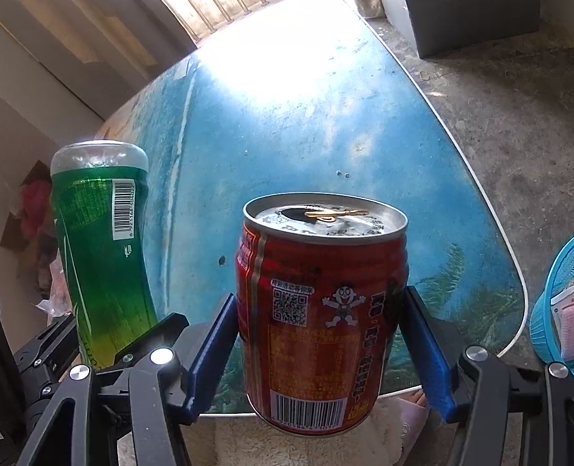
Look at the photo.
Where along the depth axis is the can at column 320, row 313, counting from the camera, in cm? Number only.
8.9
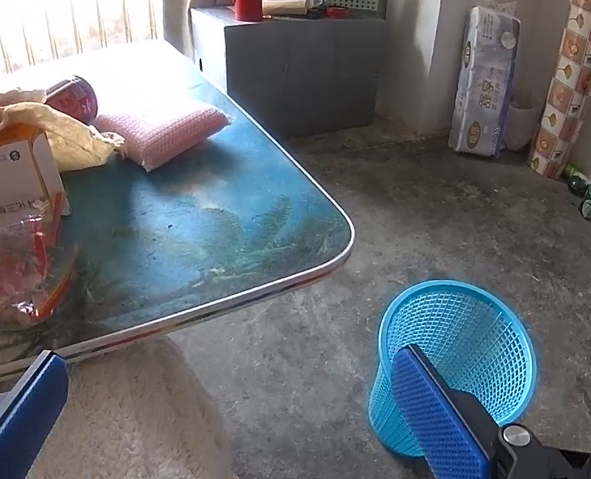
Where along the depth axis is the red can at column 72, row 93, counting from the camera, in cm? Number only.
30.9
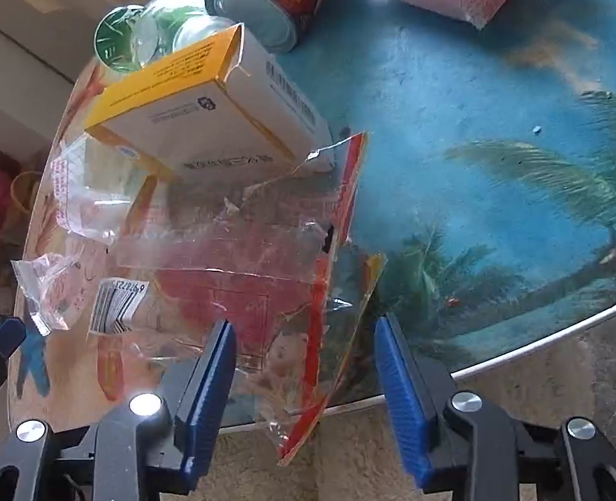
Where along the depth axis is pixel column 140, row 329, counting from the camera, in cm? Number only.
17.2
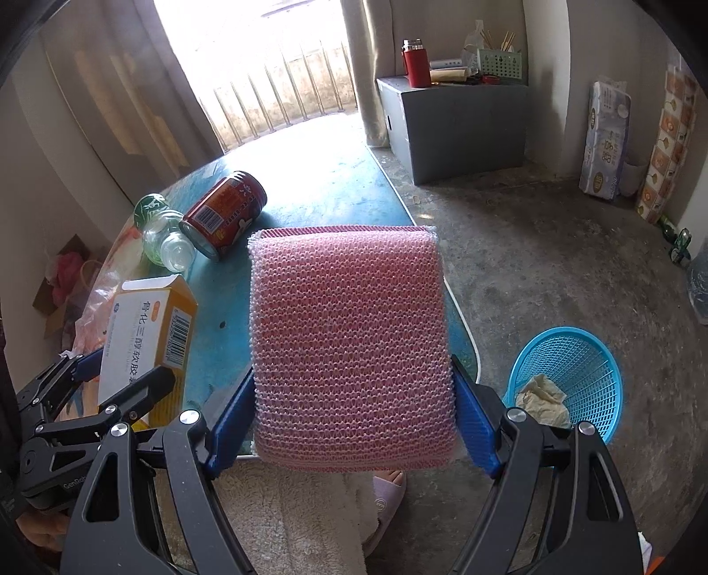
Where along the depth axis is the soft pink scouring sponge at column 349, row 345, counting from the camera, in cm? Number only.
10.2
